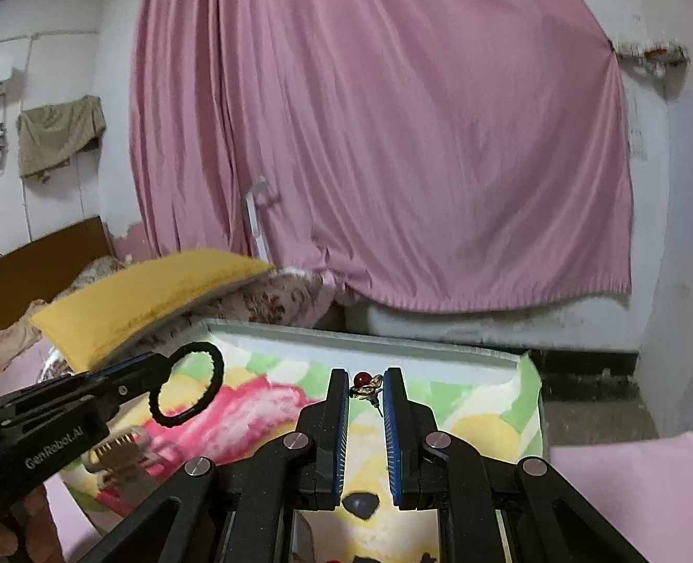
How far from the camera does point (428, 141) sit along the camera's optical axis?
40.40 inches

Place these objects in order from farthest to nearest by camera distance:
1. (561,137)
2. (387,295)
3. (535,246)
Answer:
(387,295)
(535,246)
(561,137)

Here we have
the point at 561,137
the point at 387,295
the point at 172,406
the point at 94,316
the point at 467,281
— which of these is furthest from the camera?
the point at 387,295

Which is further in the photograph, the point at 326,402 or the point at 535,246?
the point at 535,246

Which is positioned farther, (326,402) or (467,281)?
(467,281)

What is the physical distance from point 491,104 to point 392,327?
0.998 metres

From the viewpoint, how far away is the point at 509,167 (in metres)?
0.945

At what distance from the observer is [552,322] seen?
1.125 meters

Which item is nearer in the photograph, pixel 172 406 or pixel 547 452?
pixel 547 452

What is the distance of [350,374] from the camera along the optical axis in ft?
0.976

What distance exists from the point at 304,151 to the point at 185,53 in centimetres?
92.5

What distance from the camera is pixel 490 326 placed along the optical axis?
1.236 m

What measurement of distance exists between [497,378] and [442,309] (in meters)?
1.019

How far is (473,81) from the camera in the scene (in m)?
0.873

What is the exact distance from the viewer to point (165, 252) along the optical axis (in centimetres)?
180.1

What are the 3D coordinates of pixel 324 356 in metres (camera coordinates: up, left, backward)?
(-0.074, 0.022, -0.310)

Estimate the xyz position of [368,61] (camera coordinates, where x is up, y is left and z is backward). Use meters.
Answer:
(0.815, -0.070, -0.976)

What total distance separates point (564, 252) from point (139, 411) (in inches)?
49.39

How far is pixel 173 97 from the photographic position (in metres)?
1.318

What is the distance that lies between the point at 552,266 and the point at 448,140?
0.597m

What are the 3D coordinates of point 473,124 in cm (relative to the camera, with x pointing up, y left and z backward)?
(54.3, -42.7, -93.7)

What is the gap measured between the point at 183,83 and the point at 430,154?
1299 mm

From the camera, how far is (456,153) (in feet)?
3.293
